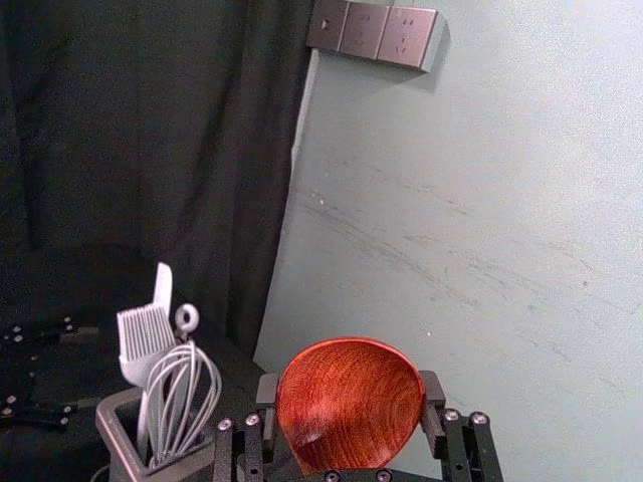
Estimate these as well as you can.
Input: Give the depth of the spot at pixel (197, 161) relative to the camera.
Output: About 81.3 cm.
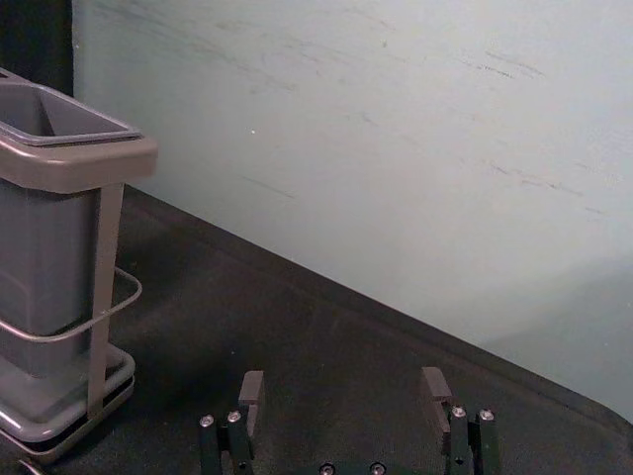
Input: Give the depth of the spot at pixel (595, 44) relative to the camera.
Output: About 52.3 cm.
